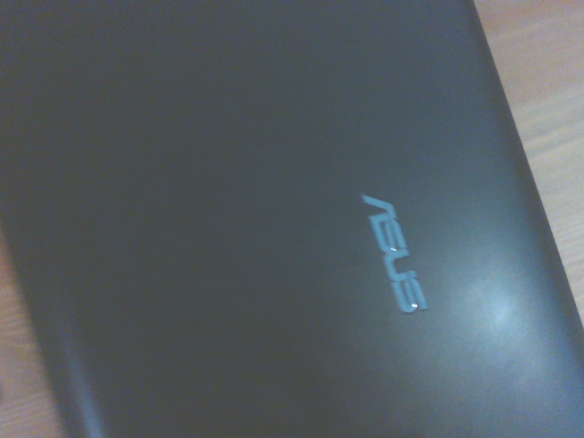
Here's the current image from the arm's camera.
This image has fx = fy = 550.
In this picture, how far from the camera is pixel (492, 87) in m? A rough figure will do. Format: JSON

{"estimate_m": 0.23}

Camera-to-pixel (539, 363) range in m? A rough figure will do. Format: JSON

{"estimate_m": 0.22}

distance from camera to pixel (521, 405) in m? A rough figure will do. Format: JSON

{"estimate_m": 0.22}

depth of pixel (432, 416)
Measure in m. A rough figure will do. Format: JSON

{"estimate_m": 0.22}

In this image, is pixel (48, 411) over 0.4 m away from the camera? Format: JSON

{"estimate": false}

